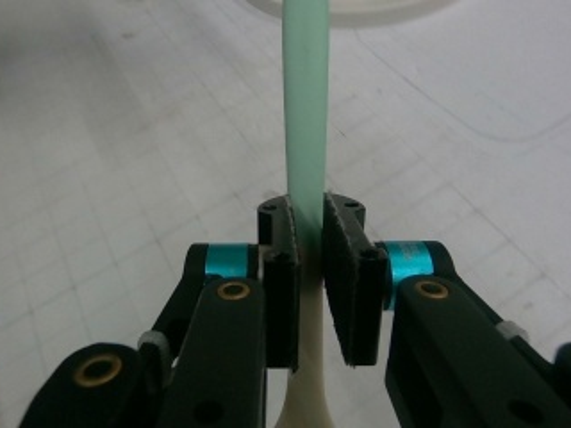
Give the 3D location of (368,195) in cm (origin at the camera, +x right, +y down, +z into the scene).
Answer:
(4.2, -1.0, 20.2)

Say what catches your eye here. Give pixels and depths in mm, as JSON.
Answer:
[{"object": "handle", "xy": [304, 91], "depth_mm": 92}]

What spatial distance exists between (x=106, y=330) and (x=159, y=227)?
57 millimetres

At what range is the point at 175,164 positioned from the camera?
0.224 metres

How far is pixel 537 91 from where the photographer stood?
224 mm

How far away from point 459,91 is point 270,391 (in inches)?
7.62

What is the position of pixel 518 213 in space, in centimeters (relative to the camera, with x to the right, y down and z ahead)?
(11.1, 0.0, 19.0)

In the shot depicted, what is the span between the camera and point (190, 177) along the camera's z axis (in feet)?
0.718

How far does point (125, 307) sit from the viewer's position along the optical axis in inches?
7.28

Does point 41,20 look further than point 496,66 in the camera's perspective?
Yes

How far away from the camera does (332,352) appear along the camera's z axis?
16.7 cm

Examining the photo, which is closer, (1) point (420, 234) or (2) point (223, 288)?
(2) point (223, 288)

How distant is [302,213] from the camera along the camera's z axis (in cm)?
9.6

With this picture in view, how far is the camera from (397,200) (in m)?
0.199

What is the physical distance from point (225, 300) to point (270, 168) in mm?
156

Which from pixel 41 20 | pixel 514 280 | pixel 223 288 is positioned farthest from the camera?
pixel 41 20

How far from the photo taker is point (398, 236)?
0.189m
